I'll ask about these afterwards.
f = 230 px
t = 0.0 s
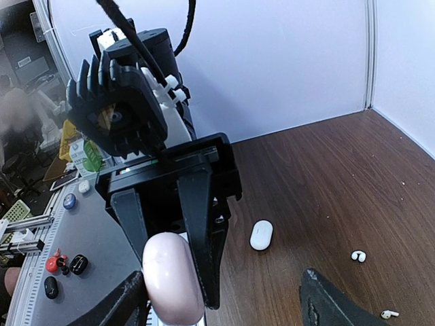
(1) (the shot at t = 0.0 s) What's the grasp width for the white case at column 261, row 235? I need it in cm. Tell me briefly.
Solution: About 4.4cm.
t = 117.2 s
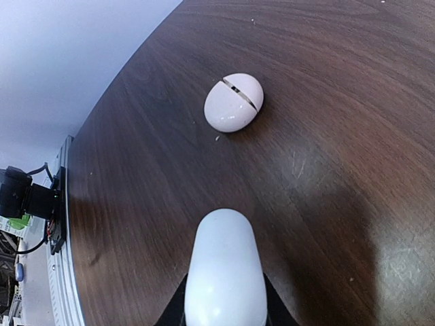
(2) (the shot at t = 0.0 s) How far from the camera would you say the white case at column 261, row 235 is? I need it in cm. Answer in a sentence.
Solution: It's roughly 43.5cm from the lens.
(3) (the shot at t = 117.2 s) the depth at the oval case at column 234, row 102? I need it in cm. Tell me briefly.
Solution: Approximately 16.7cm.
